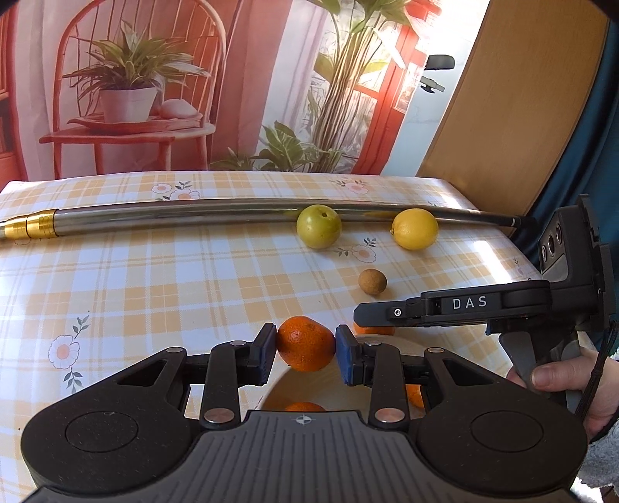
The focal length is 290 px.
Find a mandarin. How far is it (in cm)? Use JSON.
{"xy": [305, 343], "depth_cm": 13.4}
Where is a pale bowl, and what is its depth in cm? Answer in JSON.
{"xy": [279, 391], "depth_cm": 17.0}
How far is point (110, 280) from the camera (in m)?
0.220
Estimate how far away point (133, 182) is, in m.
0.336
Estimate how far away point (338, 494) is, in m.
0.038
